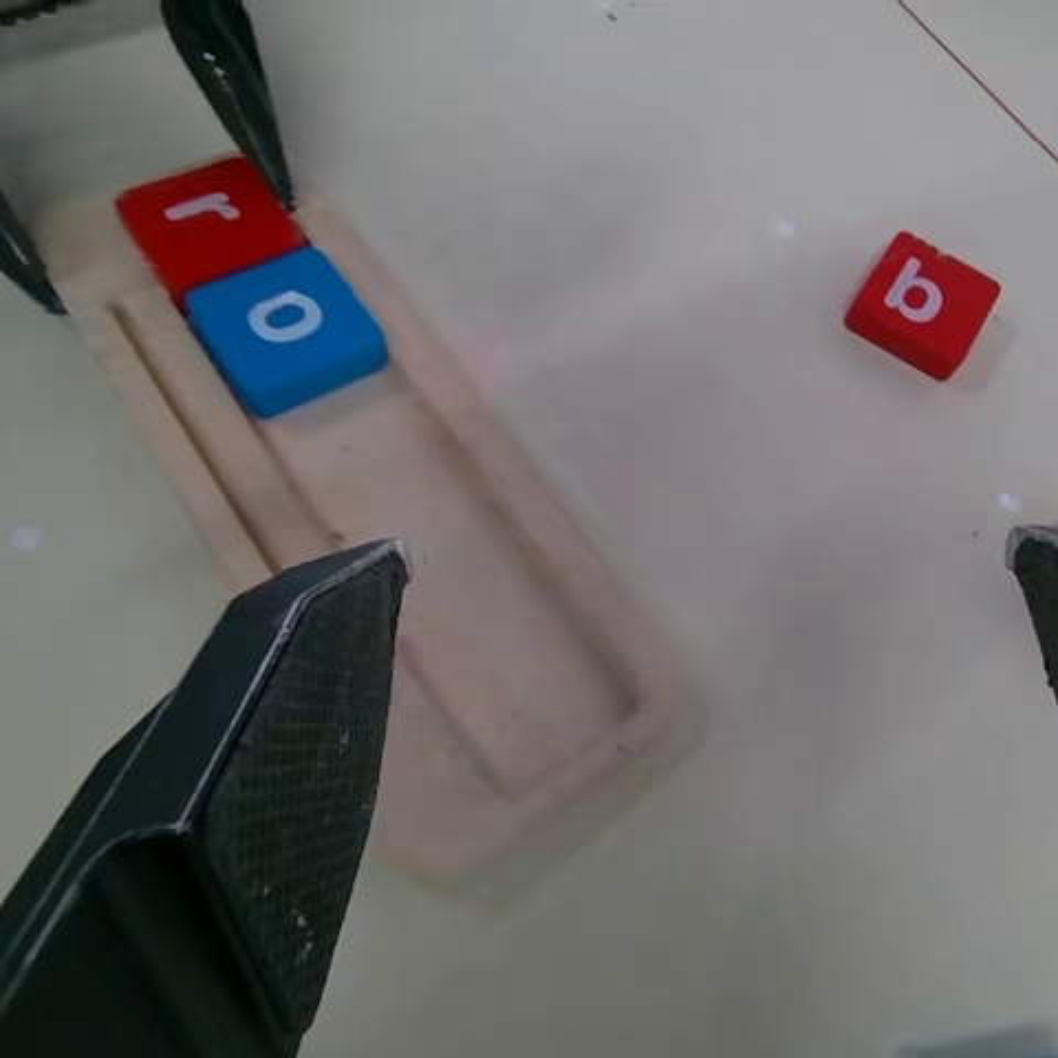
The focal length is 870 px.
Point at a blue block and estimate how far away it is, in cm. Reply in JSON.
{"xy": [285, 329], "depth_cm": 18.6}
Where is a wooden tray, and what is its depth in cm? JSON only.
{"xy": [538, 682], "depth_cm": 16.5}
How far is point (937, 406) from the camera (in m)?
0.211
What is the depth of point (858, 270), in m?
0.228
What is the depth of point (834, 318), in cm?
21.9
